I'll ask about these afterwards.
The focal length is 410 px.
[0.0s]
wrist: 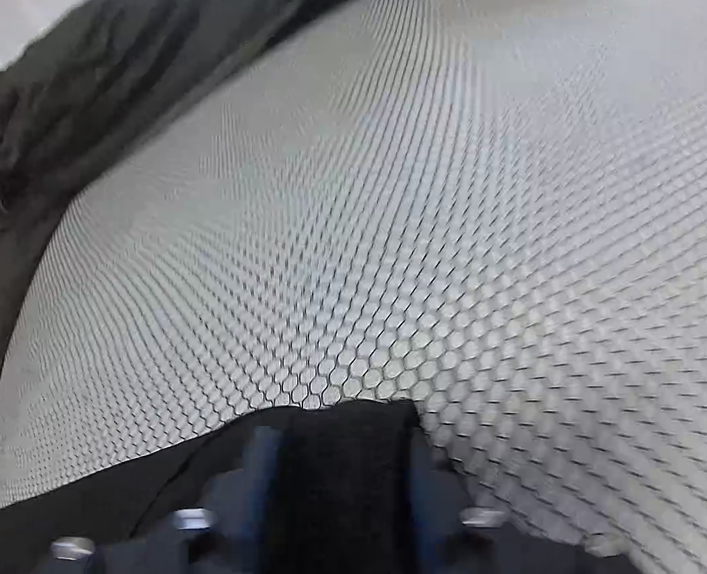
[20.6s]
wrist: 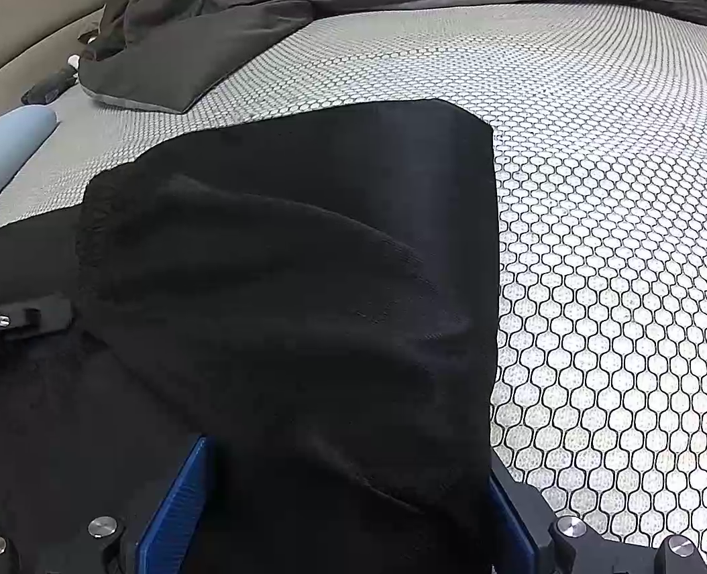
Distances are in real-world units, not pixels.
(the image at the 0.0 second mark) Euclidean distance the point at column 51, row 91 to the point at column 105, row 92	11.2 centimetres.
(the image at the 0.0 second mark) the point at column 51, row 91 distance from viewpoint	51.3 centimetres.
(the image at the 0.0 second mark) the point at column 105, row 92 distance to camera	54.7 centimetres.
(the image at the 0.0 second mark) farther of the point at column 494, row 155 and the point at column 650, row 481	The point at column 494, row 155.
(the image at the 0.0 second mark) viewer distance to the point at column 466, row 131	25.6 centimetres.
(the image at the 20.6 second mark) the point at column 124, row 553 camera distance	5.9 centimetres.
